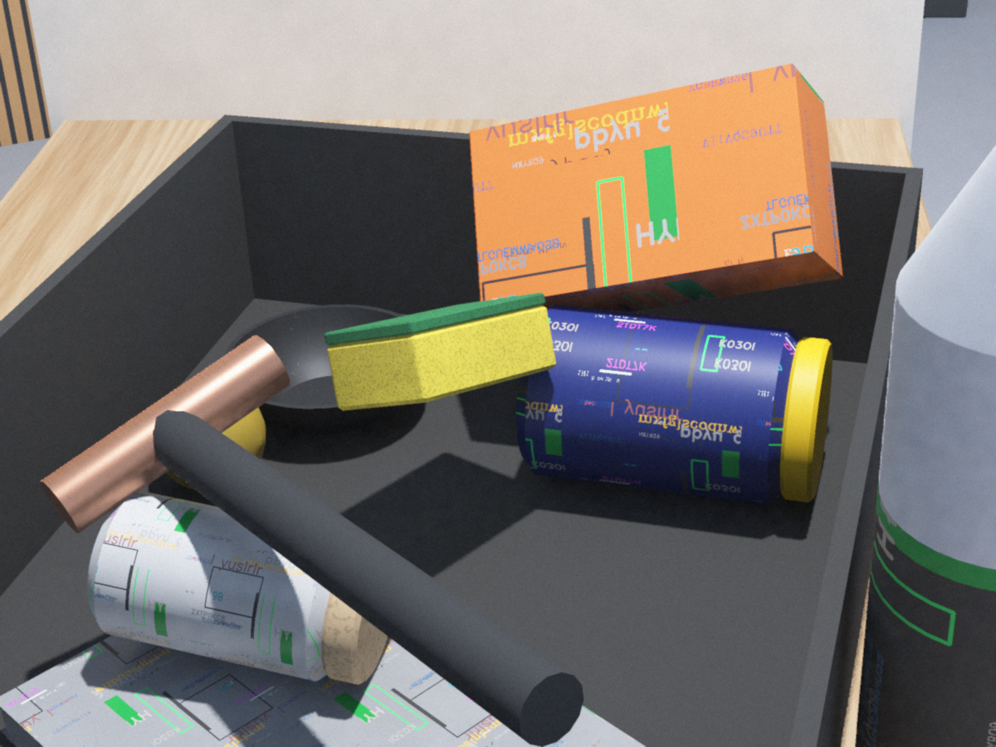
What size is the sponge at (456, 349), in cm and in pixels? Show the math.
Real span ≈ 10.6 cm
Opposite edges: (332, 376), (549, 330)
Span in pixels = √((549 − 332)² + (376 − 330)²) = 222 px
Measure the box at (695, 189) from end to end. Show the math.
Real span ≈ 17.8 cm
Opposite edges: (476, 225), (830, 168)
Span in pixels = √((830 − 476)² + (225 − 168)²) = 359 px
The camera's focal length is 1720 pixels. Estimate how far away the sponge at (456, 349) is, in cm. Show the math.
Depth = focal length × real span ÷ span in pixels = 1720 × 10.6 ÷ 222 = 82.1 cm
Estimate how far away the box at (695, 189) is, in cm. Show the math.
Depth = focal length × real span ÷ span in pixels = 1720 × 17.8 ÷ 359 = 85.3 cm
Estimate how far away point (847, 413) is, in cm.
91.9
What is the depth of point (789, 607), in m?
0.780
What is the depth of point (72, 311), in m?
0.845
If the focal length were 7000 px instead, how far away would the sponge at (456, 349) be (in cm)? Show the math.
Depth = focal length × real span ÷ span in pixels = 7000 × 10.6 ÷ 222 = 334.2 cm
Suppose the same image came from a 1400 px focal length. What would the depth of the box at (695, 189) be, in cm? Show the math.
Depth = focal length × real span ÷ span in pixels = 1400 × 17.8 ÷ 359 = 69.4 cm
